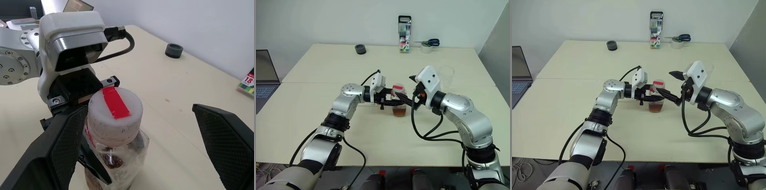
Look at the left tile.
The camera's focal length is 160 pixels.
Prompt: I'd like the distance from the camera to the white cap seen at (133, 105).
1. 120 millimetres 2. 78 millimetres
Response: 1

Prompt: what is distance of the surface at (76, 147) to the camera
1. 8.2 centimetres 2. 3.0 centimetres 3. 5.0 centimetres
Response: 1

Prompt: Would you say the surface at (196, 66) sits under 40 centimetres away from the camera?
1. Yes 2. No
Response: 2

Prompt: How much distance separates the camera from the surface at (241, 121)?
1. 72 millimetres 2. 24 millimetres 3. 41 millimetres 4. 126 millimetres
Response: 1

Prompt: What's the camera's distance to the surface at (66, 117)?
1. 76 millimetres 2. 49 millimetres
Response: 1

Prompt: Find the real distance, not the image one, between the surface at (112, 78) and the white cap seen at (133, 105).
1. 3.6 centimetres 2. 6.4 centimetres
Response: 2

